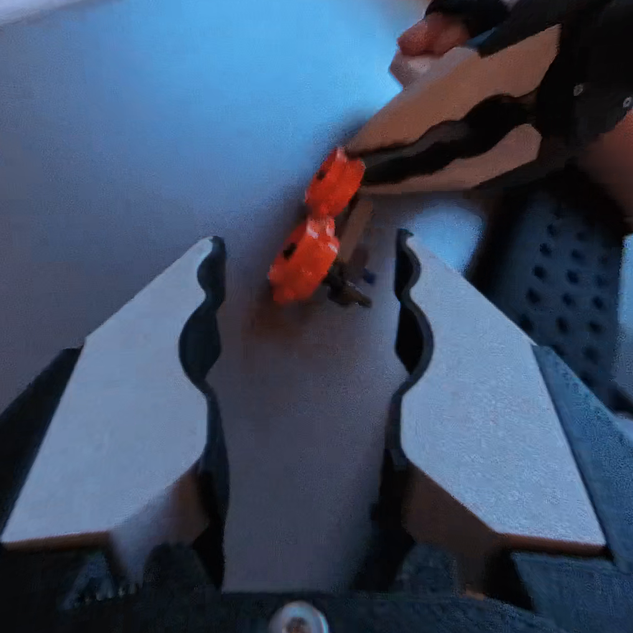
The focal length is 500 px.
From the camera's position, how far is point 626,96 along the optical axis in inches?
9.71

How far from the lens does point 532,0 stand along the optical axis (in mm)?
192

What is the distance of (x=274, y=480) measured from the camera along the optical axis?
18.4cm

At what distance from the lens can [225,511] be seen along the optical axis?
0.560ft

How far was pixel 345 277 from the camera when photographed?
215mm

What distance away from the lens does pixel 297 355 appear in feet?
0.69

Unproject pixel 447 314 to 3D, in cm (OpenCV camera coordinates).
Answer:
(2.6, -0.1, 10.1)

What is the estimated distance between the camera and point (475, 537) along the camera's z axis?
65mm

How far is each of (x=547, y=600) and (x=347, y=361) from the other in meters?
0.16

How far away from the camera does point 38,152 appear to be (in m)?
0.18

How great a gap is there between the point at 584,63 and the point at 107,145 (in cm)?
21.1

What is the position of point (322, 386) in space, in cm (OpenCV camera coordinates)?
(0.3, 2.8, 20.9)

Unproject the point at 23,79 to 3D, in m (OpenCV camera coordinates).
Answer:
(-0.114, -0.092, 0.189)

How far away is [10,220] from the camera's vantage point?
0.554 ft
